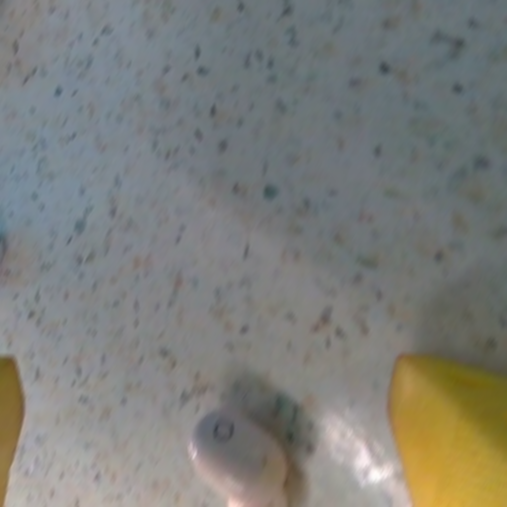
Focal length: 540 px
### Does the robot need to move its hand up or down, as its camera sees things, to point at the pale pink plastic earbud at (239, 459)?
Down.

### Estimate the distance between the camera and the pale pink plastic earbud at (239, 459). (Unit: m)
Around 0.107m.

